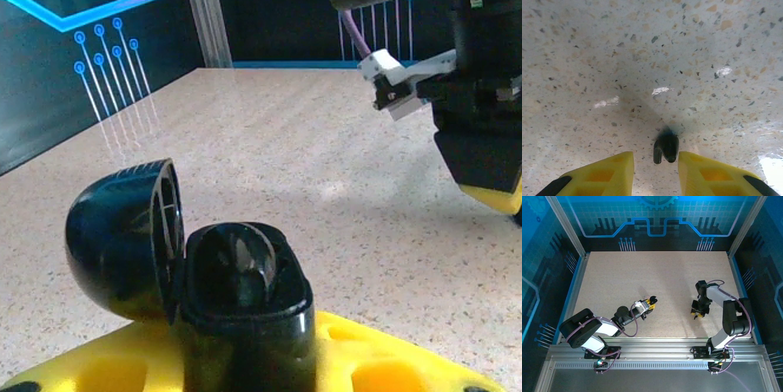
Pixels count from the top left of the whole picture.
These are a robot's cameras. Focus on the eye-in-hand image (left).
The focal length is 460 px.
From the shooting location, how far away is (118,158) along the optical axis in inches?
21.99

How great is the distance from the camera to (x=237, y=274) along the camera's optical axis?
0.214ft

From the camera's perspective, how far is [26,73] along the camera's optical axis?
0.588 metres

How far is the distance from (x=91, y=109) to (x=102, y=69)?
0.063 metres

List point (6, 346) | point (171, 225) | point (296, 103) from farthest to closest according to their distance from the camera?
1. point (296, 103)
2. point (6, 346)
3. point (171, 225)

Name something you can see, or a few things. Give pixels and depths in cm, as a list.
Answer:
- charging case (244,299): 6.4 cm

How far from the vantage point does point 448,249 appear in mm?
320

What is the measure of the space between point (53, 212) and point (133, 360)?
1.471ft

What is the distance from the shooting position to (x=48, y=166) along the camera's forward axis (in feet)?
1.894

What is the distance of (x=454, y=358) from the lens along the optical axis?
251mm

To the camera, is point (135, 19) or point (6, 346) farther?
point (135, 19)

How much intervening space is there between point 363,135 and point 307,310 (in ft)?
1.459

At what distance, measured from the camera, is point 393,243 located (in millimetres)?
336

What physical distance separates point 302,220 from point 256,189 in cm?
7.2

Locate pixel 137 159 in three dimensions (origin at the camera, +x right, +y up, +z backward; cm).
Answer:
(-14.8, 4.3, -54.1)

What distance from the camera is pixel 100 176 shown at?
1.709 feet

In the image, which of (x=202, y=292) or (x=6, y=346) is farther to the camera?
(x=6, y=346)

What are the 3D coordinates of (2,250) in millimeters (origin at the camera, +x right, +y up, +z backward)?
(-243, -51, -423)
